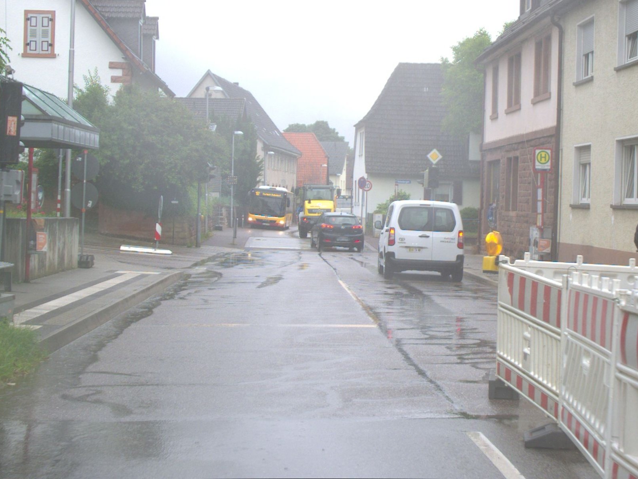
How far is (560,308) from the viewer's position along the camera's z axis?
30.3 ft

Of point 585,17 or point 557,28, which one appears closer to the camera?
point 585,17

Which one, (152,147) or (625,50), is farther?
(152,147)

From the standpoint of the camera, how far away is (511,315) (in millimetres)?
10913

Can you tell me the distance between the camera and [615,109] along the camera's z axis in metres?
29.6

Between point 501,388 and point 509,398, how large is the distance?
127mm

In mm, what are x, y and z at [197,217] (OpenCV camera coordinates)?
(-4240, -753, 47597)

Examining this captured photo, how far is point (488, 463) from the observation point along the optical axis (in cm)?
833

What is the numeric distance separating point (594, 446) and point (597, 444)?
24 cm

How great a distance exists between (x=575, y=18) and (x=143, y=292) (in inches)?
649

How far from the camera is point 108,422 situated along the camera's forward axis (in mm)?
10274

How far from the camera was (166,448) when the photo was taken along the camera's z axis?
881cm

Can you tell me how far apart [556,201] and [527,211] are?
12.0 ft

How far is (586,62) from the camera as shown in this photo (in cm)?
3282

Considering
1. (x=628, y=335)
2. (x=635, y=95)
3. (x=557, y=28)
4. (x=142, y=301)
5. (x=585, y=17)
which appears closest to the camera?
(x=628, y=335)

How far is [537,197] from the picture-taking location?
128 feet

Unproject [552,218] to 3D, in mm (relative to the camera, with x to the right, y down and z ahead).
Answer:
(5830, -507, 34144)

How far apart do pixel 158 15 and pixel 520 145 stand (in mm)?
16768

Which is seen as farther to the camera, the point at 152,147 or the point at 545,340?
the point at 152,147

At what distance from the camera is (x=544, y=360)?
9.71 metres

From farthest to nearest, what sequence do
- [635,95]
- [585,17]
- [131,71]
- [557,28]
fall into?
[131,71], [557,28], [585,17], [635,95]

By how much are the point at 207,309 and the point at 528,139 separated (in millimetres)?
21129

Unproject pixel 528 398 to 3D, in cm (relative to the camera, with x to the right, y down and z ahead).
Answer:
(168, 127, 1095)
